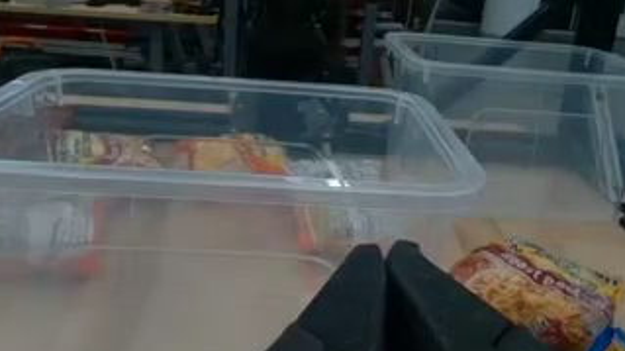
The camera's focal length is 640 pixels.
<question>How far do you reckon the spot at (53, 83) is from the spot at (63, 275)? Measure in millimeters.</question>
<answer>About 166 mm.</answer>
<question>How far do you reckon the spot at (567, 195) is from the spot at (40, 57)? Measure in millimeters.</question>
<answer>About 2373 mm.</answer>
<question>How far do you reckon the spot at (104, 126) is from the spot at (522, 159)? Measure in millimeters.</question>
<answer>About 388 mm.</answer>
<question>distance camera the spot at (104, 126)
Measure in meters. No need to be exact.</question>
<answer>About 0.45 m.</answer>
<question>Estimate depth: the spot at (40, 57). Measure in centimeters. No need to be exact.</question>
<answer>About 254 cm.</answer>
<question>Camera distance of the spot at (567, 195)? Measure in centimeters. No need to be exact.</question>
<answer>About 64 cm.</answer>
